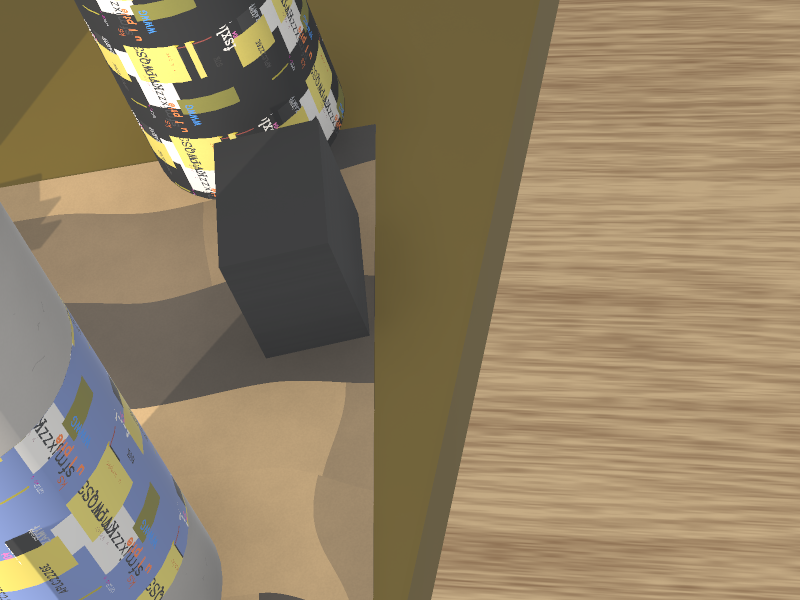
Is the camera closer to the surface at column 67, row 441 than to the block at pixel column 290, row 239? Yes.
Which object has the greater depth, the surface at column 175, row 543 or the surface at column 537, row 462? surface at column 537, row 462
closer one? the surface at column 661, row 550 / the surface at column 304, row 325 surface at column 304, row 325
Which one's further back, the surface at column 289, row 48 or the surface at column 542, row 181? surface at column 542, row 181
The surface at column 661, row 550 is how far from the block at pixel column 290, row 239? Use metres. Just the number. 0.840
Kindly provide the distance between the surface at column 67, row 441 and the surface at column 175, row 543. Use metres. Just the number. 0.090
